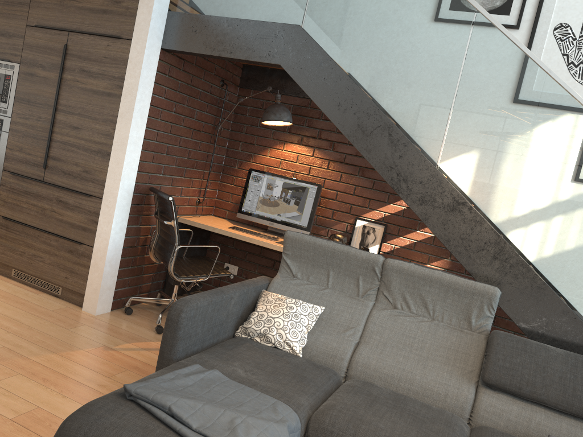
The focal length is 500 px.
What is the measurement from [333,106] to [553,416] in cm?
206

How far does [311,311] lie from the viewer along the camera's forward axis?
113 inches

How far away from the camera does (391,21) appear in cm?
307

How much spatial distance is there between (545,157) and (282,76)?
8.34 feet

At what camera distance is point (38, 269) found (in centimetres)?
391

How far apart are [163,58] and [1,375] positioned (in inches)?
92.4

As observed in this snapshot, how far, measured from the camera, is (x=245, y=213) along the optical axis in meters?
4.55

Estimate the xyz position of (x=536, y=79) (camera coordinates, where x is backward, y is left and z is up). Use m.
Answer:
(-2.78, -1.35, 0.76)

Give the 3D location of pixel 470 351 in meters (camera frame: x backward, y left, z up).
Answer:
(-2.67, -0.95, -0.71)

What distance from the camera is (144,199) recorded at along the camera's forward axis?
3.91 m

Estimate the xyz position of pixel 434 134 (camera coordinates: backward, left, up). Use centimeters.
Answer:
(-298, -84, 50)

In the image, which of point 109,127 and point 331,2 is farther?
point 109,127

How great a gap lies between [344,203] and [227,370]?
7.87 feet

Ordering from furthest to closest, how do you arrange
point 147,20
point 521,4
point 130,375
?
point 521,4, point 147,20, point 130,375

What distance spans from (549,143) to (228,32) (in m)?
2.14

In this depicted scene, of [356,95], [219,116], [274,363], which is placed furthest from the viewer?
[219,116]

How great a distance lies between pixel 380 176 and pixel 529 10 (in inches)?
66.1

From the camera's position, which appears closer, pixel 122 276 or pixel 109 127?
pixel 109 127

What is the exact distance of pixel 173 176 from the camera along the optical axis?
4.18m

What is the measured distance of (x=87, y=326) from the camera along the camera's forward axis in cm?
347

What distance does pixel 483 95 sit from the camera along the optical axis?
2.88m

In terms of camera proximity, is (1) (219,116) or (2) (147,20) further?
(1) (219,116)

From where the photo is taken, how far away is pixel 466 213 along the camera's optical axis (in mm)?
2877
